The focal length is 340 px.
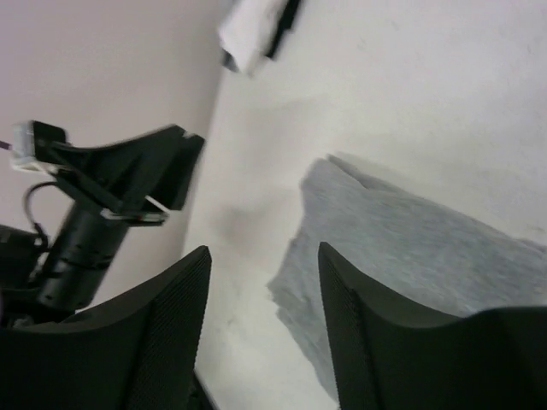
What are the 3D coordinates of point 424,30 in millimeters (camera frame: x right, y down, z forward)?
(129, -153, 287)

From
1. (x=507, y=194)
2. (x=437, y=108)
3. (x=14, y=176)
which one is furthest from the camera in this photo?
(x=14, y=176)

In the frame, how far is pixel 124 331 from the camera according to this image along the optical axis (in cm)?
6.8

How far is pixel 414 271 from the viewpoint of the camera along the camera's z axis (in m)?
0.255

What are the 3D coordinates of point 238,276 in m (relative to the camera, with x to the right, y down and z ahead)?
(-0.054, 0.099, 0.490)

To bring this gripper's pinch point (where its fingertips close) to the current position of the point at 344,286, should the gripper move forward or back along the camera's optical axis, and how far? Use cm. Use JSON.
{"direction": "back", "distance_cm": 5.2}

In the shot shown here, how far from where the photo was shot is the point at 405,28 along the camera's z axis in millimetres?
305

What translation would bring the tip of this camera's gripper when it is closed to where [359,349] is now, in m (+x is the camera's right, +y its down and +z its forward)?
(0.025, 0.015, -0.069)

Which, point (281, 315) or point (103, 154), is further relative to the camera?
point (281, 315)

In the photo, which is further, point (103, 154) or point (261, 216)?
point (261, 216)

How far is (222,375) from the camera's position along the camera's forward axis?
477mm

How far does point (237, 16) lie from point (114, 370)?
1.955ft

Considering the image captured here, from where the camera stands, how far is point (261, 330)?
16.29 inches

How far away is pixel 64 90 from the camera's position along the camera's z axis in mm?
627

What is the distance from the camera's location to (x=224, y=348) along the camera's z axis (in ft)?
1.595

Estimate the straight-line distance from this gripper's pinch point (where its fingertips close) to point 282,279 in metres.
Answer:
0.255

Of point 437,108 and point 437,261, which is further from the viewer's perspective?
point 437,108

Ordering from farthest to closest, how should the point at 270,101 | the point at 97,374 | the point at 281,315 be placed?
the point at 270,101
the point at 281,315
the point at 97,374

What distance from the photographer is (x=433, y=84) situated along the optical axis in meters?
0.270

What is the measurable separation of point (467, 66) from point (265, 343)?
0.346 meters

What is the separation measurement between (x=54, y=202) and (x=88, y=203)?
1.449 feet

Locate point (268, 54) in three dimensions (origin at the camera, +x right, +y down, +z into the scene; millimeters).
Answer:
(-10, -241, 523)

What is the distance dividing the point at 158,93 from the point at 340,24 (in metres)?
0.463

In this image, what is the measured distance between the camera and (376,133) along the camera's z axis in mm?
313

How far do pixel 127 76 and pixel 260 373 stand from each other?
61.4 cm

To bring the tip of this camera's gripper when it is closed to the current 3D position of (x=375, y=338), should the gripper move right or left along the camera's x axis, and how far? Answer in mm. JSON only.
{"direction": "right", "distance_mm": 25}

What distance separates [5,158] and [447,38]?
705 mm
